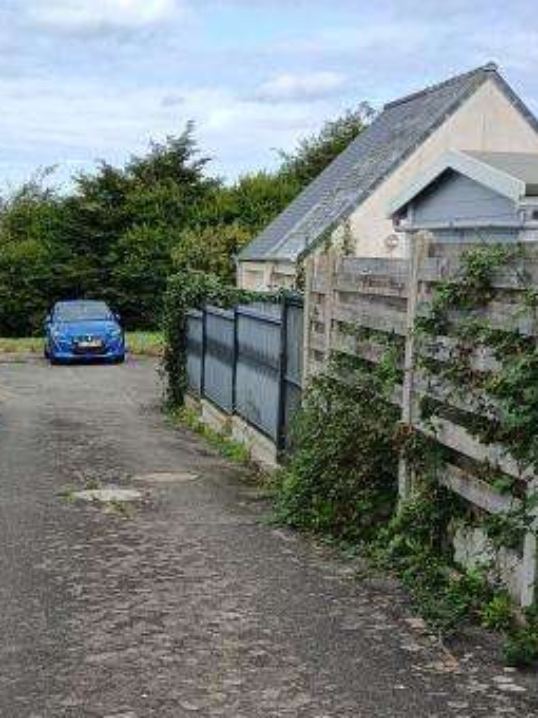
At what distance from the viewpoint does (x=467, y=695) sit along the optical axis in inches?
214

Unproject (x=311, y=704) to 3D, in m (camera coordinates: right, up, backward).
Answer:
(0.18, -1.49, -5.29)

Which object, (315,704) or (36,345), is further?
(36,345)

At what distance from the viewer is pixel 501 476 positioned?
6.66 meters

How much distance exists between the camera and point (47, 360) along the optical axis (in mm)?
31942

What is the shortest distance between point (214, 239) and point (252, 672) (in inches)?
1531

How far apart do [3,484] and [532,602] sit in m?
6.70

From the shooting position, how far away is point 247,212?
46930mm

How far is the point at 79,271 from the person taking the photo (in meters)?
49.8

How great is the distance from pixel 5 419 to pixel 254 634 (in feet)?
40.2

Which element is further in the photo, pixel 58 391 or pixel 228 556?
pixel 58 391

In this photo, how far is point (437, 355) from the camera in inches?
310

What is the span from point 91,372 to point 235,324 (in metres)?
13.5

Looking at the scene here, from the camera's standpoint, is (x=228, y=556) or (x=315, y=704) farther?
(x=228, y=556)

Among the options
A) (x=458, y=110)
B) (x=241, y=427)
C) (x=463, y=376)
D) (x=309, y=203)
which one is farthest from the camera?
(x=309, y=203)

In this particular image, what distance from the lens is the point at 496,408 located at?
21.7ft

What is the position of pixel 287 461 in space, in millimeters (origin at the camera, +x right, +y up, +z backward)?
(169, -938, -11279)

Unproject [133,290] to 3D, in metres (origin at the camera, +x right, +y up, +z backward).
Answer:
(-5.43, 2.74, -49.53)

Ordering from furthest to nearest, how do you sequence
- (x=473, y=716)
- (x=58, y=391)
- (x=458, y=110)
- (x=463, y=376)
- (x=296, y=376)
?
(x=458, y=110), (x=58, y=391), (x=296, y=376), (x=463, y=376), (x=473, y=716)

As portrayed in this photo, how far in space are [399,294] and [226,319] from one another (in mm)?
7674

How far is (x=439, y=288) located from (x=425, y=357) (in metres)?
0.58

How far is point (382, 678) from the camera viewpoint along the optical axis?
18.7 feet

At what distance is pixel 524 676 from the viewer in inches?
224
